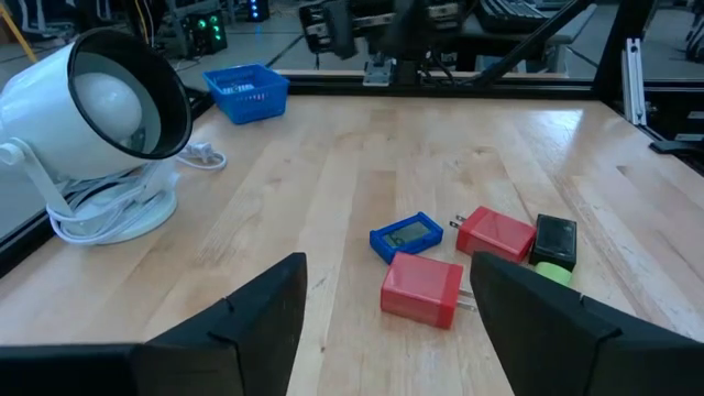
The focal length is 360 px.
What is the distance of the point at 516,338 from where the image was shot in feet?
0.268

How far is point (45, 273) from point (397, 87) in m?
0.578

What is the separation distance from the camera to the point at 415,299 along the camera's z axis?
10.10 inches

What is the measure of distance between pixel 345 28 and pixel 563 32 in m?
0.652

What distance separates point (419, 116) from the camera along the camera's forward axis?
23.57 inches

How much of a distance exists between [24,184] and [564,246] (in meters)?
0.476

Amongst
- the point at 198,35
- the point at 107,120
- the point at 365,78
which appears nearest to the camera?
the point at 107,120

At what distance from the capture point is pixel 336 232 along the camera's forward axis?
356mm

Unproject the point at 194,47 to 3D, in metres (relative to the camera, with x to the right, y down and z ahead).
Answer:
(-2.035, -1.954, 4.486)

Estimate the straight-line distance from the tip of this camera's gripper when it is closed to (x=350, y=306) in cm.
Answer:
18.3

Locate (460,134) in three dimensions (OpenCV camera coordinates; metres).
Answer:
(0.158, -0.101, 0.534)

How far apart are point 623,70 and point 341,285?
2.010 feet

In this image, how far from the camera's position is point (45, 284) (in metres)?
0.305

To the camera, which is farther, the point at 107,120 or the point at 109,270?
the point at 109,270

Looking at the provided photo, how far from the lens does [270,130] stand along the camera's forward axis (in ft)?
1.860

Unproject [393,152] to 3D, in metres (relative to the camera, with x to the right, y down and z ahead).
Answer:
(0.053, -0.069, 0.493)

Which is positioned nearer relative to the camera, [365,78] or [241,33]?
[365,78]

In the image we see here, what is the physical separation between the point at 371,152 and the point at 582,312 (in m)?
0.438

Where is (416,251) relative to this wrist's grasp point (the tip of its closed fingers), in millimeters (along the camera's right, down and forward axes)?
(46, 26, 217)

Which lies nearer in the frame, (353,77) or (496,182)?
(496,182)

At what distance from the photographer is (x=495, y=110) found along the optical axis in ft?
1.997

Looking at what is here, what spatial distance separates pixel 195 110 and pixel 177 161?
0.166 metres

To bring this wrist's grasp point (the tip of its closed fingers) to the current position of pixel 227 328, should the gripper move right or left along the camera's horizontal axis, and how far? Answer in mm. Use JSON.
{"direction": "left", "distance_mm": 32}

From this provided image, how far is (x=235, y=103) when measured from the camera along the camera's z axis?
22.14 inches

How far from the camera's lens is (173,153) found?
1.032 ft

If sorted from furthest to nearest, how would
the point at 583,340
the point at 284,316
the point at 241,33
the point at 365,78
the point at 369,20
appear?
1. the point at 241,33
2. the point at 365,78
3. the point at 369,20
4. the point at 284,316
5. the point at 583,340

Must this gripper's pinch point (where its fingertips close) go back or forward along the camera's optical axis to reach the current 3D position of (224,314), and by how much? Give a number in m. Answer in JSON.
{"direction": "back", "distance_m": 0.042}
